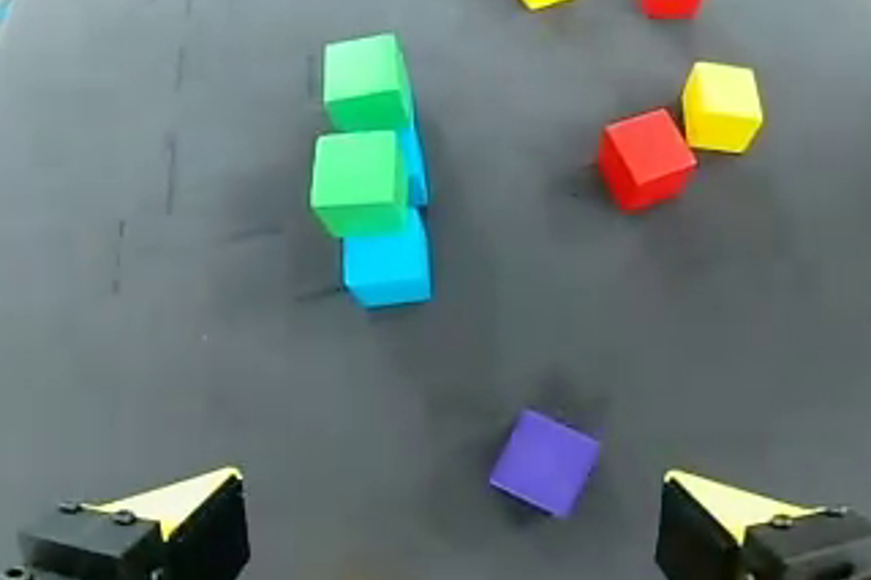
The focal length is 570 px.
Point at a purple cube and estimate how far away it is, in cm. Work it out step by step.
Location: (543, 469)
Endpoints: (526, 502), (564, 426)
Apparent size = √((564 - 526)² + (502 - 426)²) = 85 px
Real size ≈ 3.0 cm
Distance = focal length × real size / apparent size = 570 × 3.0 / 85 = 20.1 cm
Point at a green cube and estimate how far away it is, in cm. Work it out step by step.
Location: (360, 164)
Endpoints: (354, 135), (362, 235)
Apparent size = √((362 - 354)² + (235 - 135)²) = 100 px
Real size ≈ 3.7 cm
Distance = focal length × real size / apparent size = 570 × 3.7 / 100 = 21.1 cm
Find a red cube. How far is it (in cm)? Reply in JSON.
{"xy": [646, 162], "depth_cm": 22.5}
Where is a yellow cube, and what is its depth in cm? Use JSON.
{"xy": [725, 107], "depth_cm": 22.9}
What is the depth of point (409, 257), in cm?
21.9
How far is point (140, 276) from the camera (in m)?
0.262
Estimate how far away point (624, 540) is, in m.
0.204
